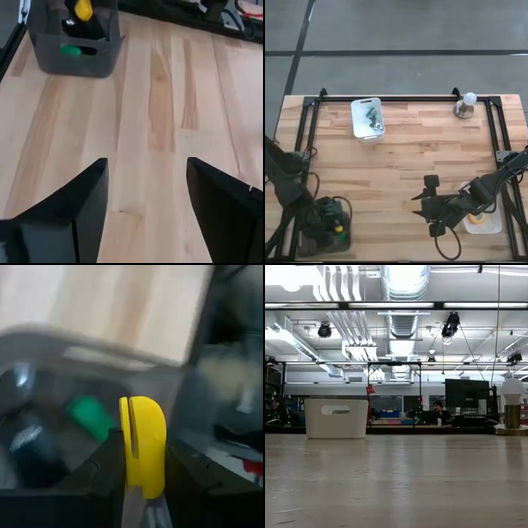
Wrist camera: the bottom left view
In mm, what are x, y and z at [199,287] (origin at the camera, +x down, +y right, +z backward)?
(-159, 99, -348)

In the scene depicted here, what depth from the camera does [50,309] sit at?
23.0cm

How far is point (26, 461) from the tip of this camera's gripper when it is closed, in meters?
0.146

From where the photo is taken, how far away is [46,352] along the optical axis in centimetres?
22.6

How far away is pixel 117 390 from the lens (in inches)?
9.89

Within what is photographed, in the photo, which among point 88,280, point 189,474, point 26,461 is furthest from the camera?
point 88,280

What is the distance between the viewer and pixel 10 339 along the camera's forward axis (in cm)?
20.8

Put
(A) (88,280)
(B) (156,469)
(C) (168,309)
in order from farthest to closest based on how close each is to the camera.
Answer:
(C) (168,309), (A) (88,280), (B) (156,469)

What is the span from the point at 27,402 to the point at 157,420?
0.149 m

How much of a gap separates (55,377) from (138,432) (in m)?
0.149

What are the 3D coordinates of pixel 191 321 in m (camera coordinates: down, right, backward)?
(-0.107, 0.086, -0.343)

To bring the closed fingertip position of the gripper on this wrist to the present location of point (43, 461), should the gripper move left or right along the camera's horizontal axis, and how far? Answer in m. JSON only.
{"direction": "left", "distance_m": 0.088}

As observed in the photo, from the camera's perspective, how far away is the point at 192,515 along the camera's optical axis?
0.066 meters

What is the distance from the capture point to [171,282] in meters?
0.317

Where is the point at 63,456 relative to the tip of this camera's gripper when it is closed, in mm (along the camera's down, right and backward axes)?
(40, -73, -122)

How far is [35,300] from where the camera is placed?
0.222 metres

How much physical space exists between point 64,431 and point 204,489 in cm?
18.2

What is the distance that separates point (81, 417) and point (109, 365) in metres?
0.082

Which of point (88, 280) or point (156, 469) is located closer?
point (156, 469)

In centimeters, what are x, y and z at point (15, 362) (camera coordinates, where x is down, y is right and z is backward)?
(-3.0, -10.3, -20.4)

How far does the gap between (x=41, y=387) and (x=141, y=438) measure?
148 mm

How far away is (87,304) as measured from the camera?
0.827 ft

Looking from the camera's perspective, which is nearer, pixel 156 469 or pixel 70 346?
pixel 156 469

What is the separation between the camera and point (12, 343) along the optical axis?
0.209 m

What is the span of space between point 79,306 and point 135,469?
208 mm

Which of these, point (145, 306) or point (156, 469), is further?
point (145, 306)

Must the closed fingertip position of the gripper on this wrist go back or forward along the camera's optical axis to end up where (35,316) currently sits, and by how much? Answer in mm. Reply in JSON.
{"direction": "forward", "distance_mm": 114}
